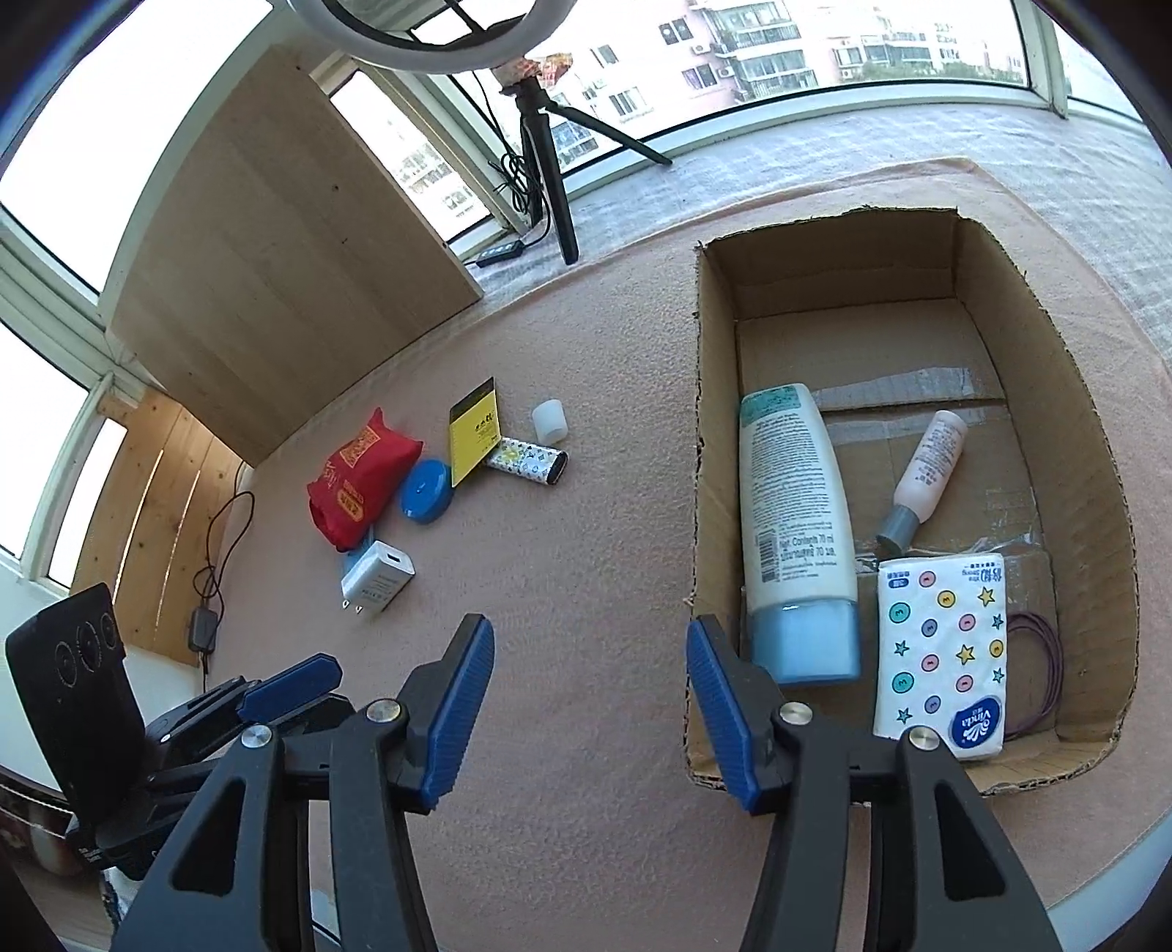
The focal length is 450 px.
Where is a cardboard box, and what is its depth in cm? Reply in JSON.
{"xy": [901, 315], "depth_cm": 20.1}
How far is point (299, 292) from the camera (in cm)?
41.3
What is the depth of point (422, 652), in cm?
28.0
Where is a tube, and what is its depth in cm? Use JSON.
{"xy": [795, 520], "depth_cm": 16.5}
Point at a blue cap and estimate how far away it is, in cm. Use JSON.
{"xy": [425, 493], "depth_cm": 32.3}
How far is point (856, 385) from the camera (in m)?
0.202
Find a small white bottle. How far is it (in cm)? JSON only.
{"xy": [934, 460], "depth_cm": 15.4}
